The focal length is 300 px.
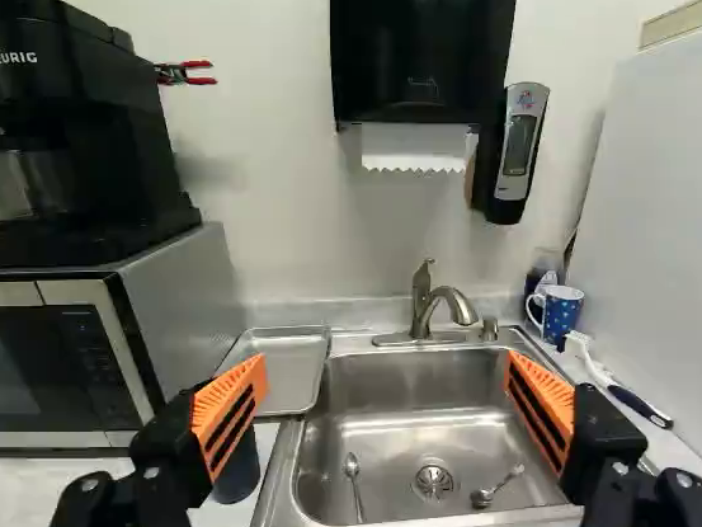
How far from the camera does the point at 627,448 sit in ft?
0.299

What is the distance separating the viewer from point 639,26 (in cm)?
64.3

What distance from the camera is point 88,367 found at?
0.454 m

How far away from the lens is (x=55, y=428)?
0.491 meters

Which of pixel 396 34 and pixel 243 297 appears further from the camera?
pixel 243 297

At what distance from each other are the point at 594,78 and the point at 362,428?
1.027 metres

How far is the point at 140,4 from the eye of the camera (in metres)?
0.691

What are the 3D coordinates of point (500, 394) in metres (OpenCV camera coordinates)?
(0.402, 0.352, 0.748)

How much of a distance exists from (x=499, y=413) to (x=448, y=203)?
1.902 feet

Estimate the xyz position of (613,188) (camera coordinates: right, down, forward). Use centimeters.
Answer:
(57.8, -16.7, 62.0)

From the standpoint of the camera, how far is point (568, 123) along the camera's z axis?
71.7cm

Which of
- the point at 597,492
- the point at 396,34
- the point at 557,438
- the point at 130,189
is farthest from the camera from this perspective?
the point at 130,189

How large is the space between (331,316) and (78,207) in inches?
22.14

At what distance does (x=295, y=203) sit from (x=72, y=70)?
44.5 cm

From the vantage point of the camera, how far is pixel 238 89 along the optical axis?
0.732m

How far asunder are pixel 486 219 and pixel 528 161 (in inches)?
5.93

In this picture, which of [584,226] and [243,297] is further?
[243,297]

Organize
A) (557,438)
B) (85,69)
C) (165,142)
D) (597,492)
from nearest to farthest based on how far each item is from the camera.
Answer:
(597,492) → (557,438) → (85,69) → (165,142)

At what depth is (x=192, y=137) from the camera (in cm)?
76.6

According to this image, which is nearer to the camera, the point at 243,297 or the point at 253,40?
the point at 253,40

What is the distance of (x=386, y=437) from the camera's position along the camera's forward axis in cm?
73.5

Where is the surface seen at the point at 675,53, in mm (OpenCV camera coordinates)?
(562, -368, 480)

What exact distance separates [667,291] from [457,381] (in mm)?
485
